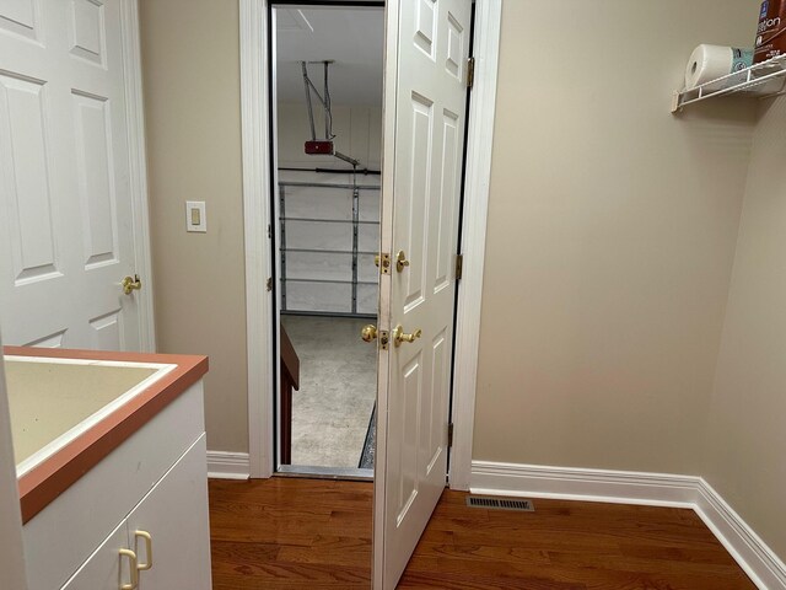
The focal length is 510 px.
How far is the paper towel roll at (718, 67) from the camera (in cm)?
168.3
